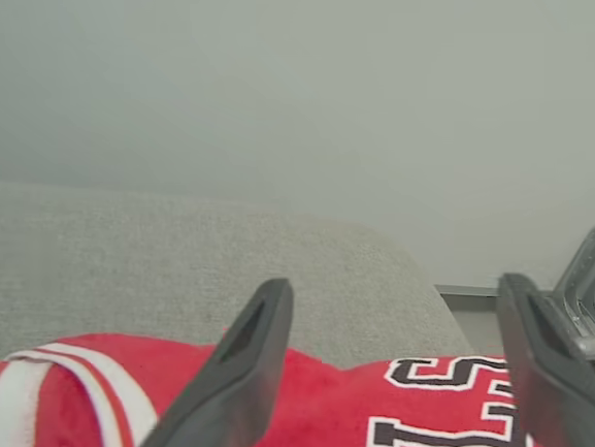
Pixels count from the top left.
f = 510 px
Relative to the camera, the spot at (110, 74) sits at a depth of 57.3 centimeters.
Behind the spot at (343, 269), at a greater camera distance, sits the spot at (288, 76), by 24.5 centimeters.
Looking through the camera, the spot at (327, 300) is about 31.5 centimeters away.
The spot at (299, 82) lies at roughly 59.8 centimeters from the camera.
Looking through the camera, the spot at (461, 85) is about 62.0 centimeters away.
distance from the spot at (461, 85) to the spot at (299, 82) is roughly 20.2 centimeters
Judging by eye, the spot at (343, 59) is 59.1 centimeters from the camera.
